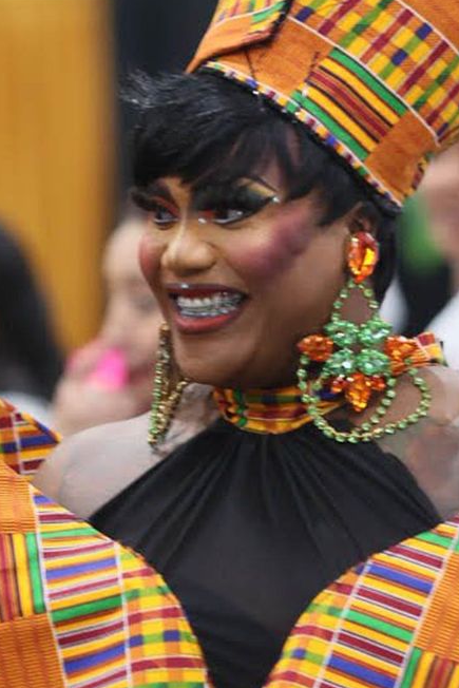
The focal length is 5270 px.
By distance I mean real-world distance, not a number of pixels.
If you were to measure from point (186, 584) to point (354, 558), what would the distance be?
152mm

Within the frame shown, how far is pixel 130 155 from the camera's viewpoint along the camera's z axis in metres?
4.30

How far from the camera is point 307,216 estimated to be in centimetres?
413

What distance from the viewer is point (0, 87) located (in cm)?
2135

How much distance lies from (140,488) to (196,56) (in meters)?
0.37

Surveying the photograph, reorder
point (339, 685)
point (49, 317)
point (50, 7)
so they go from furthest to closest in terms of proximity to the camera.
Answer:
point (50, 7)
point (49, 317)
point (339, 685)

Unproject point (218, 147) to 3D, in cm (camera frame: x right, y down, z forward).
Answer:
(-1, -15, 411)

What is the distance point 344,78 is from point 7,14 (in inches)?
677

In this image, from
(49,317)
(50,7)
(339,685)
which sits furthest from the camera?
(50,7)

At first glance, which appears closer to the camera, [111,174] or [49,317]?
[49,317]

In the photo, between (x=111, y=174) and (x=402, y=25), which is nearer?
(x=402, y=25)

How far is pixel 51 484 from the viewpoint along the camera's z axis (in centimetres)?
452

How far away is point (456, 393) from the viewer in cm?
429

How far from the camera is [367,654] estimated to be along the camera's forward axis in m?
4.00

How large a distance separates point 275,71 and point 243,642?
1.48ft

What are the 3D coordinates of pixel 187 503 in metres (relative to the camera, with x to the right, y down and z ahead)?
(-0.03, 0.13, 4.32)

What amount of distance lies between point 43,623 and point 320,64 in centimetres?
49

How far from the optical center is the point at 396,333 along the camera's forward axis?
442cm

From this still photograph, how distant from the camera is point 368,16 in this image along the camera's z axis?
4.12m

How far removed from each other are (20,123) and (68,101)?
0.74 ft

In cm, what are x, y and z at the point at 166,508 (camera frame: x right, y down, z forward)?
(-5, 13, 434)

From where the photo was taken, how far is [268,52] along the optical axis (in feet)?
13.6

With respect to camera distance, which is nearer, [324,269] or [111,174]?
[324,269]
